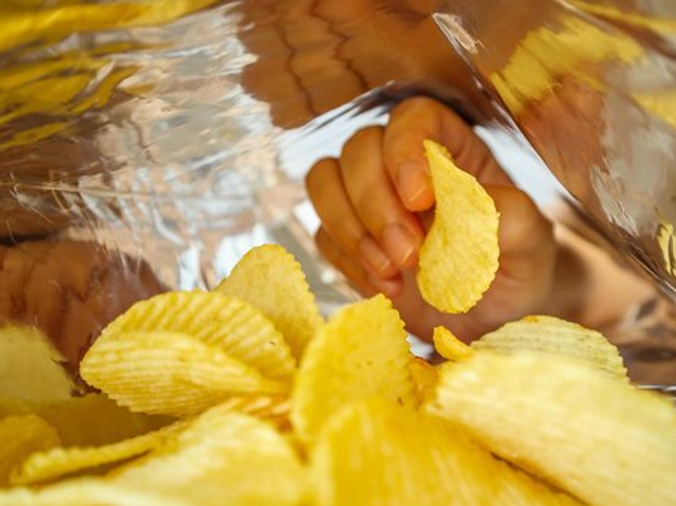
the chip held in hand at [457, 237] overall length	0.05 m
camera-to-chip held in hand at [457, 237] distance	0.38 m
